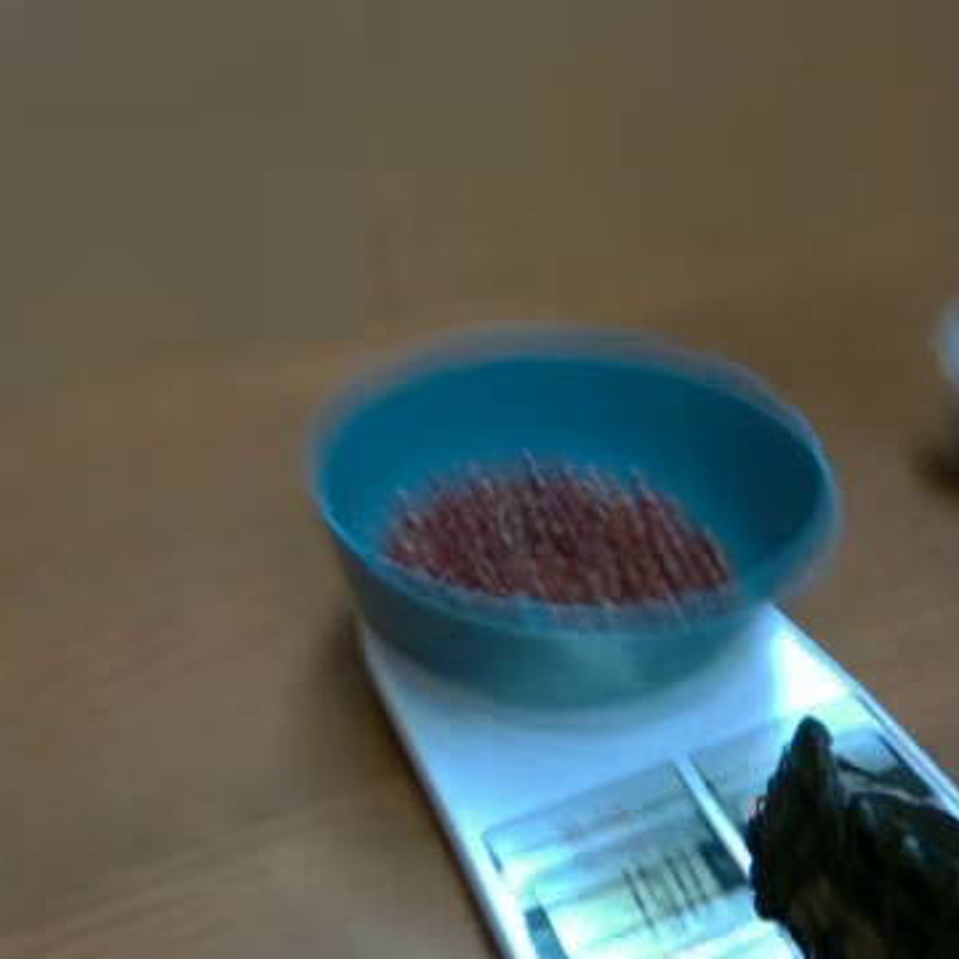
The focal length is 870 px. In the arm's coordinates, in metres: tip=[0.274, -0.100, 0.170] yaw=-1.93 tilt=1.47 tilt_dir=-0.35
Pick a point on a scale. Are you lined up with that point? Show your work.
Scale: pixel (659, 797)
Going straight down, the gripper lands: below the image
Offset right in the image ≈ 0.086 m
Offset up in the image ≈ 0.117 m
Image right, in the arm's axes = (cos(yaw), sin(yaw)) = (cos(-1.93), sin(-1.93)) = (-0.352, -0.936)
Image up, in the arm's axes = (-sin(yaw), cos(yaw)) = (0.936, -0.352)
Move = offset right * image right + offset up * image up = 0.086 * (-0.352, -0.936) + 0.117 * (0.936, -0.352) = (0.079, -0.122) m
New position = tip + move = (0.274, -0.100) + (0.079, -0.122) = (0.353, -0.222) m
Distance to move = sqrt(0.079^2 + (-0.122)^2) = 0.145 m
Lined up (within 0.02 m)? 0.145 >= 0.02, so no
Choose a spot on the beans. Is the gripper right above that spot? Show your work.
Beans: pixel (550, 528)
Going straight down, the gripper lands: below the image
Offset right in the image ≈ 0.065 m
Offset up in the image ≈ 0.216 m
Image right, in the arm's axes = (cos(yaw), sin(yaw)) = (cos(-1.93), sin(-1.93)) = (-0.352, -0.936)
Image up, in the arm's axes = (-sin(yaw), cos(yaw)) = (0.936, -0.352)
Move = offset right * image right + offset up * image up = 0.065 * (-0.352, -0.936) + 0.216 * (0.936, -0.352) = (0.179, -0.137) m
New position = tip + move = (0.274, -0.100) + (0.179, -0.137) = (0.453, -0.237) m
Distance to move = sqrt(0.179^2 + (-0.137)^2) = 0.225 m
Lined up (within 0.02 m)? 0.225 >= 0.02, so no
